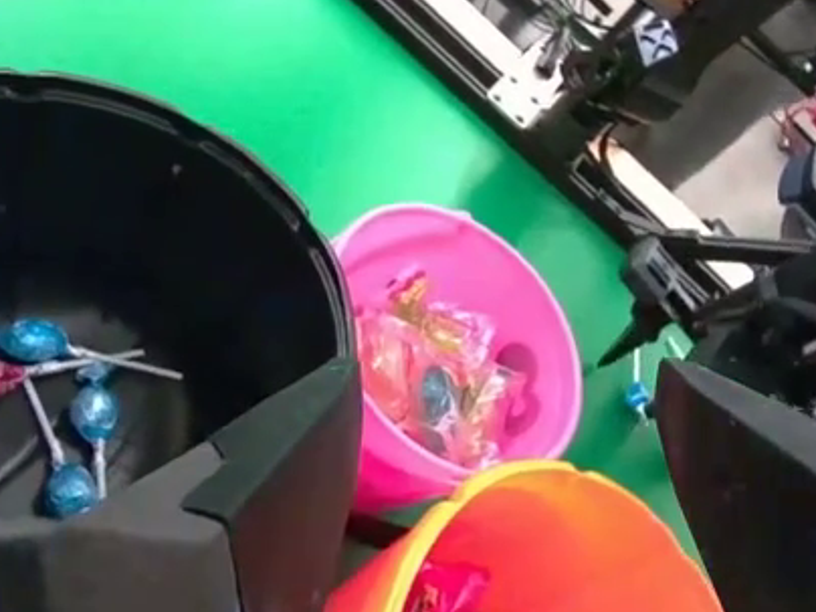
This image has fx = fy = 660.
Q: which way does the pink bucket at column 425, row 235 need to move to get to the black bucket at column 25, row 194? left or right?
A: left
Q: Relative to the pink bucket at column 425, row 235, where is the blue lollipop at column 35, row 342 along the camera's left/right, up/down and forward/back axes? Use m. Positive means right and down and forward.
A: [-0.175, 0.053, -0.062]
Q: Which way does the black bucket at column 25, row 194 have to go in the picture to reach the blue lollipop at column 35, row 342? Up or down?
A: down
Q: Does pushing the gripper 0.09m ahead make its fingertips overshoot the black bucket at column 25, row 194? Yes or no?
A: No.
